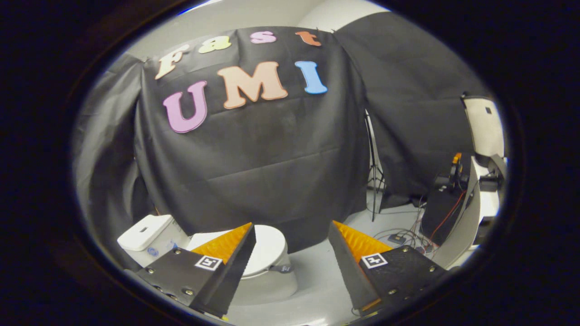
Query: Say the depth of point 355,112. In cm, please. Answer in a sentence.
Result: The distance between the lens and point 355,112 is 90.1 cm.
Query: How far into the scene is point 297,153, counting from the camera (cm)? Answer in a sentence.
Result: The camera sees point 297,153 at a depth of 81.4 cm.
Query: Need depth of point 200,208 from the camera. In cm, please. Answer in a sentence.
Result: Along the camera's viewing axis, point 200,208 is 72.4 cm out.
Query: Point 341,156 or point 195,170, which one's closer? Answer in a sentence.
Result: Between point 195,170 and point 341,156, the lens is nearest to point 195,170.
